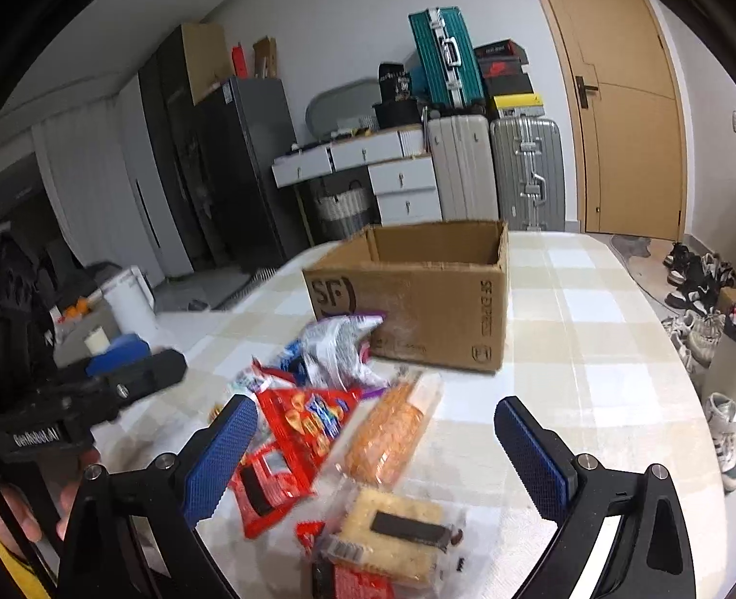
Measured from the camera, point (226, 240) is 250 cm away.
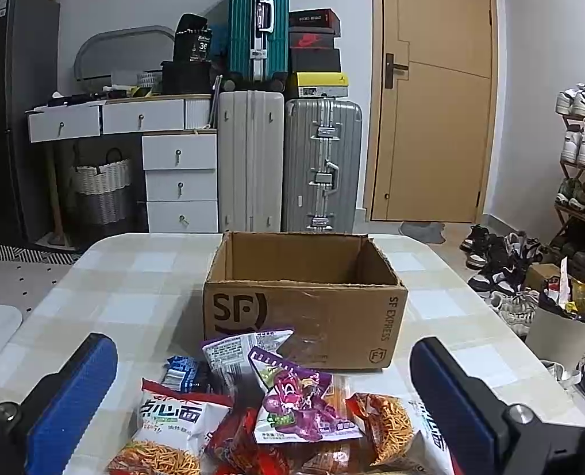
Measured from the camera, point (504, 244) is 205 cm away.
